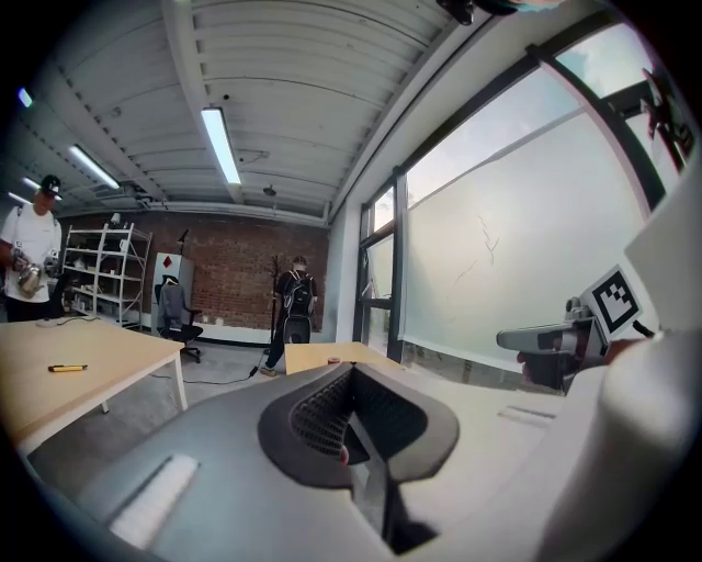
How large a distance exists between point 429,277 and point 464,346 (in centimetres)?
58.6

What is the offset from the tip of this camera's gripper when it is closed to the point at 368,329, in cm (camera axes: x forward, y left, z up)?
(228.2, -25.0, -67.0)

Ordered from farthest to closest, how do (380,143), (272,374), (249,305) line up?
(249,305)
(272,374)
(380,143)

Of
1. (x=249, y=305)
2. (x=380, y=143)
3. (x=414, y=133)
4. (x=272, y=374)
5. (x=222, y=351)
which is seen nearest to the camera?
(x=414, y=133)

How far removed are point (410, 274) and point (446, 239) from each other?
47.2 cm

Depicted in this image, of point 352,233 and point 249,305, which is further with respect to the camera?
point 249,305

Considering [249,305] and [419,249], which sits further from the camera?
[249,305]

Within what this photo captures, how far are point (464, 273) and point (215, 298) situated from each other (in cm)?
381.0

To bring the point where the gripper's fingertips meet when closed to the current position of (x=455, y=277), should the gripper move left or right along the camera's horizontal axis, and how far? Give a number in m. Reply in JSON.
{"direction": "right", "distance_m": 0.714}

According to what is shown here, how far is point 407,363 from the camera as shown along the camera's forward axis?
1.471 meters

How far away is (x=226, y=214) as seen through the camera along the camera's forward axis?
281.5cm

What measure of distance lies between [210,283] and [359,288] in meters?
2.884

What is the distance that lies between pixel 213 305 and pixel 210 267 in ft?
2.484

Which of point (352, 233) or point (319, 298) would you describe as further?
point (319, 298)

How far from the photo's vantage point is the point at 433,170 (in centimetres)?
126.4

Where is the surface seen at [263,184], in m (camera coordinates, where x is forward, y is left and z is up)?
(2.508, 1.538, 1.708)

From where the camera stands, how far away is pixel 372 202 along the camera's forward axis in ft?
7.819

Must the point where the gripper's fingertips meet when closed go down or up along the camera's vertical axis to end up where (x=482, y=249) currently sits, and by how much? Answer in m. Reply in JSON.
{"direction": "up", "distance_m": 0.246}

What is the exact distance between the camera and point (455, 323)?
0.987 m

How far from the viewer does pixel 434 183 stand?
1253 millimetres

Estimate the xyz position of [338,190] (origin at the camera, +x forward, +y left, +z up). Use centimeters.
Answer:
(263.2, 20.9, 155.6)

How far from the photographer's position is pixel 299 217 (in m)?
2.940

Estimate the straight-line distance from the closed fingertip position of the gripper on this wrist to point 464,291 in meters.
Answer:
1.114

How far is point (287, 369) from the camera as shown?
75.7cm

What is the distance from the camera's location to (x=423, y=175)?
4.576 ft

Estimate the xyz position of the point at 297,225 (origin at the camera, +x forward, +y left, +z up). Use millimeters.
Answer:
(3320, 1114, 1175)

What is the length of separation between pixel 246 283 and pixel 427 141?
3.530 m
